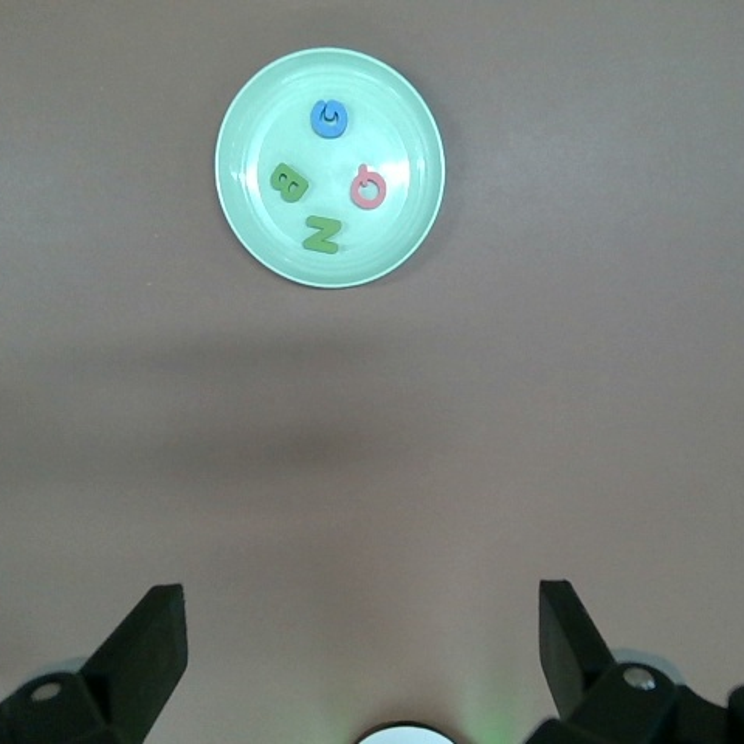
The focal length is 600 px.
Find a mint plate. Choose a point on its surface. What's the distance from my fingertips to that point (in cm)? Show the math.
Where the fingertips would meet: pixel (362, 593), depth: about 16.4 cm
Mint plate: pixel (245, 115), depth: about 51.3 cm
Ahead = object depth - fingertip depth = 51.3 - 16.4 = 34.9 cm
Right of the fingertips: about -12.4 cm
Down from the fingertips: about -28.3 cm
Total distance = sqrt(ahead^2 + right^2 + down^2) = sqrt(34.9^2 + (-12.4)^2 + (-28.3)^2) = 46.6 cm
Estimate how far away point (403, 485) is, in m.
0.599
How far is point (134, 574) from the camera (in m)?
0.621
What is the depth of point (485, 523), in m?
0.607
